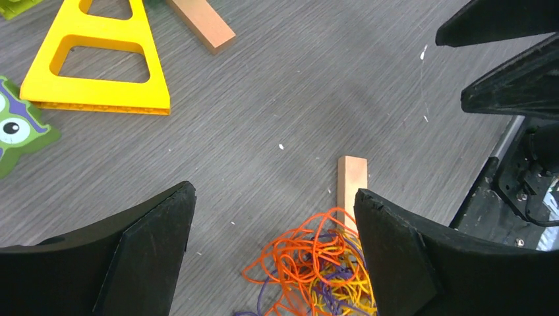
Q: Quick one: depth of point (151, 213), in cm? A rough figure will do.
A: 10 cm
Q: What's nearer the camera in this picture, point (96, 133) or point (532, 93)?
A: point (532, 93)
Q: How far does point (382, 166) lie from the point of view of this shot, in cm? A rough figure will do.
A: 30 cm
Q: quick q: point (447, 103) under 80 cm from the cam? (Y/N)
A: Y
